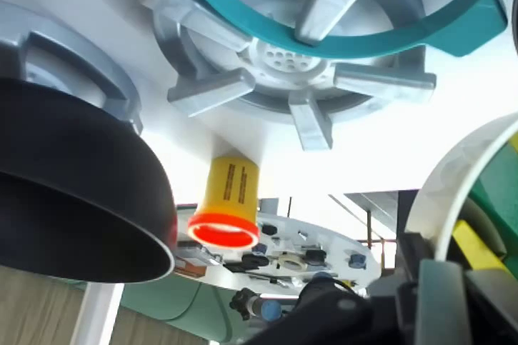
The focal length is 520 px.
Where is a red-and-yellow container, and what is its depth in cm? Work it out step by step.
Location: (221, 223)
Endpoints: (223, 156), (223, 246)
Apparent size = 246 - 156 = 90 px
True size ~ 6.8 cm
Depth = focal length * true size / apparent size = 520 * 6.8 / 90 = 39.3 cm
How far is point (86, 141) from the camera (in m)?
0.258
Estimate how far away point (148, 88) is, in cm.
31.3
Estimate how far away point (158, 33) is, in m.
0.253
